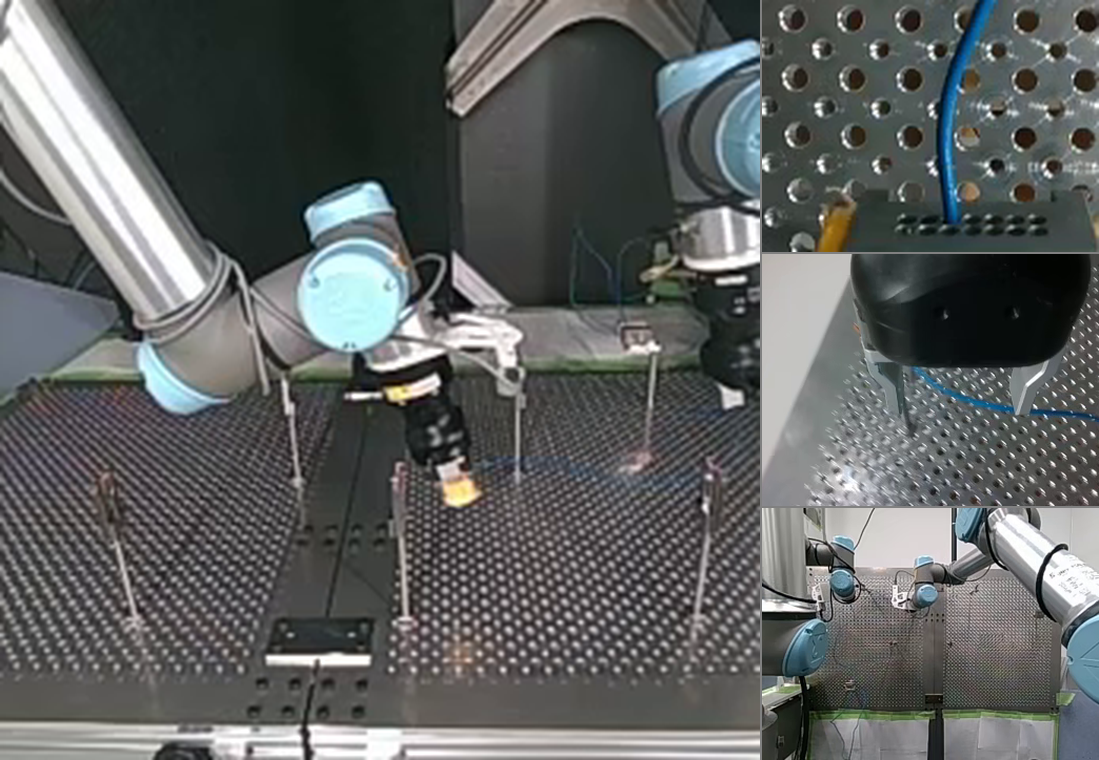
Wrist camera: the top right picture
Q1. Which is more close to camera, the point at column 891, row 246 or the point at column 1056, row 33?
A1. The point at column 891, row 246, I think.

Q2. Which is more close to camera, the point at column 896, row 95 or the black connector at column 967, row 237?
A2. The black connector at column 967, row 237, I think.

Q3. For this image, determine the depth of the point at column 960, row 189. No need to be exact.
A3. I'd say 24 centimetres.

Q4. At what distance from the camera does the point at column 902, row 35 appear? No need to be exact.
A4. Somewhere near 24 centimetres.

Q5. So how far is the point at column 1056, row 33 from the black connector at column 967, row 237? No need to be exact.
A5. That's roughly 14 centimetres.

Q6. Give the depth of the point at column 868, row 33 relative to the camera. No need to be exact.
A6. 24 centimetres.

